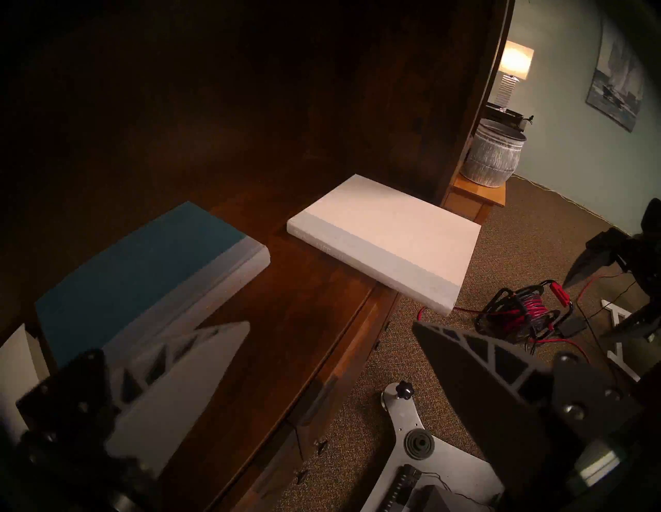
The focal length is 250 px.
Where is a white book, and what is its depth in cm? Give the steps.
Position in the image: (407, 242)
Opposite edges: (316, 201), (465, 271)
Apparent span = sqrt((465 - 316)^2 + (271 - 201)^2) = 165 px
True span ≈ 23.6 cm
Depth = focal length * true span / apparent span = 250 * 23.6 / 165 = 35.8 cm
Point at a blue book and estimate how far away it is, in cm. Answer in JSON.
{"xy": [168, 274], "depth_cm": 25.4}
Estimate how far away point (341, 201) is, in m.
0.40
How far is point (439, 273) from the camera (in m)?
0.30
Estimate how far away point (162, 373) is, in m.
0.07
